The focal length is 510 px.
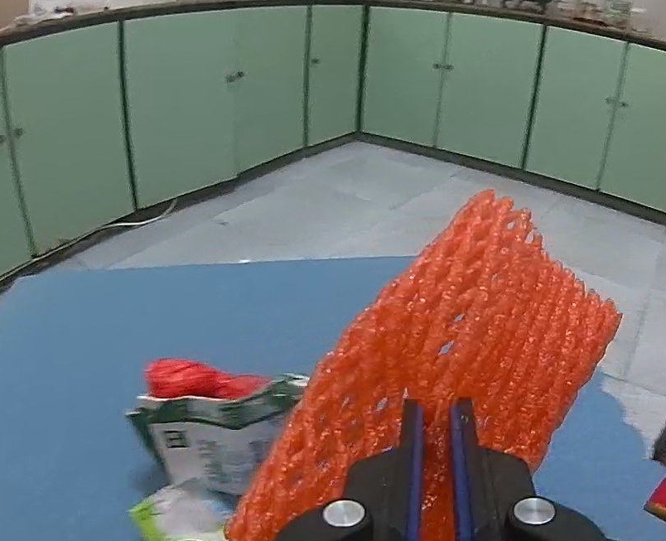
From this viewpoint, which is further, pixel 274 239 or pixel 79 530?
pixel 274 239

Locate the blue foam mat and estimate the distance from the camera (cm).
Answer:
(46, 382), 36.1 cm

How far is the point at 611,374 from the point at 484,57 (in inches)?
61.03

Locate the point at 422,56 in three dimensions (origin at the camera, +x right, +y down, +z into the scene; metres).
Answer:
(0.392, -1.014, 2.222)

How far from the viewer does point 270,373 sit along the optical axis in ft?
1.25

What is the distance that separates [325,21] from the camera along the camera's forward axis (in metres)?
2.12

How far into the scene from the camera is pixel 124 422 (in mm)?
332

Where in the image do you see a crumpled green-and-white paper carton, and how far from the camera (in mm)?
(204, 432), 270 mm

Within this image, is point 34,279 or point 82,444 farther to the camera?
point 34,279

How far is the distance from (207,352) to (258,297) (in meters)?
0.09

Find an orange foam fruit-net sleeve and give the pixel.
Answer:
(477, 332)

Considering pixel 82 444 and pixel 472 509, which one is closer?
pixel 472 509

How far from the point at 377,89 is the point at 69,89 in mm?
1564

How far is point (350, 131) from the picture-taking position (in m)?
2.58

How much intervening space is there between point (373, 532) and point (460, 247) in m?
0.08

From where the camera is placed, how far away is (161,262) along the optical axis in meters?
1.54

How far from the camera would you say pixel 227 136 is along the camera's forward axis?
1941mm

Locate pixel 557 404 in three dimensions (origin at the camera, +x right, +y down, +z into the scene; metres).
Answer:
(0.061, 0.037, 0.125)

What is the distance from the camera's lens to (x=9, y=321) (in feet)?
1.40

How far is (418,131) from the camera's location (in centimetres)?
240.7
